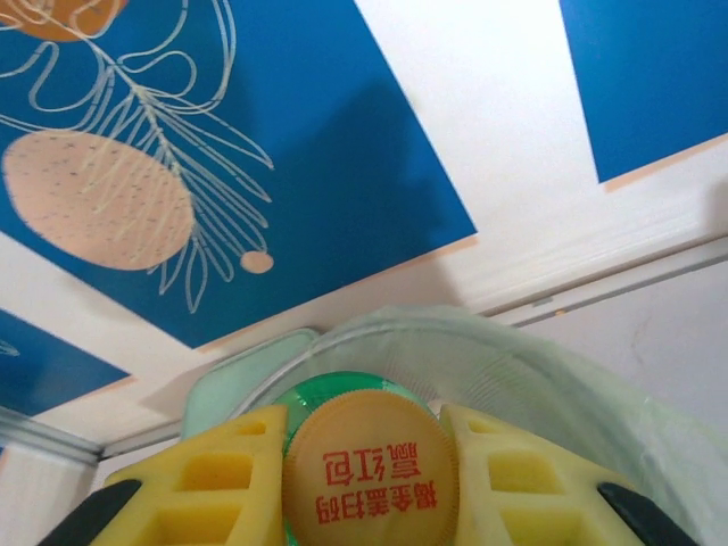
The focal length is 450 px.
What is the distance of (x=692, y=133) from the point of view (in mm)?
391

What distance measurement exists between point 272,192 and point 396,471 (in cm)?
37.8

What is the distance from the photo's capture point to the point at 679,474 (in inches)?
5.81

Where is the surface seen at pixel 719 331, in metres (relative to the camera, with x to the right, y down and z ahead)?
(0.340, 0.056, 0.421)

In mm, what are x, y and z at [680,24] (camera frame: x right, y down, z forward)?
(233, -181, 323)

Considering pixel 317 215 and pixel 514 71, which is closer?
pixel 514 71

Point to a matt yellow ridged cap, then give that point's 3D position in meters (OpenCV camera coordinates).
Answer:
(370, 466), at (0.001, 0.033, 0.075)

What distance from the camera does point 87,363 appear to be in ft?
2.082

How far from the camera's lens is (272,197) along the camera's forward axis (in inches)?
16.90

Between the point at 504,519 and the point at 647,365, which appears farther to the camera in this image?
the point at 647,365

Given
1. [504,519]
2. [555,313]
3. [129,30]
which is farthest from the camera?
[555,313]

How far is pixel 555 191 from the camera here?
0.436 metres

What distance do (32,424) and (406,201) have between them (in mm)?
757

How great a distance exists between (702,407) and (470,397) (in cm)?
26.2

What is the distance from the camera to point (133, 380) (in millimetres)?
674

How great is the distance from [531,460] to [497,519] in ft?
0.044

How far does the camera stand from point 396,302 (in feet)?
1.825

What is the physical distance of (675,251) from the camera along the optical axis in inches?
19.30
